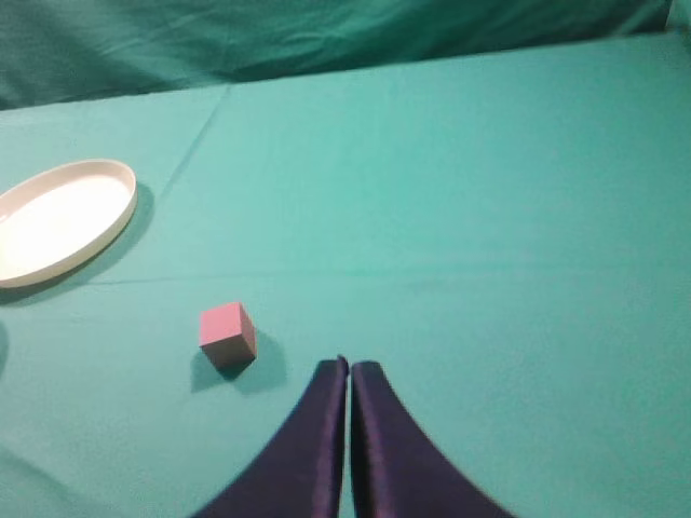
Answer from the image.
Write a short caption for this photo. Gripper above a green tabletop
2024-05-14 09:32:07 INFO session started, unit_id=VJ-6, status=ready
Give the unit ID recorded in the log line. VJ-6
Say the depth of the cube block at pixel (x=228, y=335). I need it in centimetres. 35.5
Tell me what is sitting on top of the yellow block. The block is red, not yellow, and nothing is sitting on it.
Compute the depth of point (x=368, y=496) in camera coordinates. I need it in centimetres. 7.5
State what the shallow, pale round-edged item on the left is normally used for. It looks like a plate or shallow dish, which is normally used for holding or serving food.
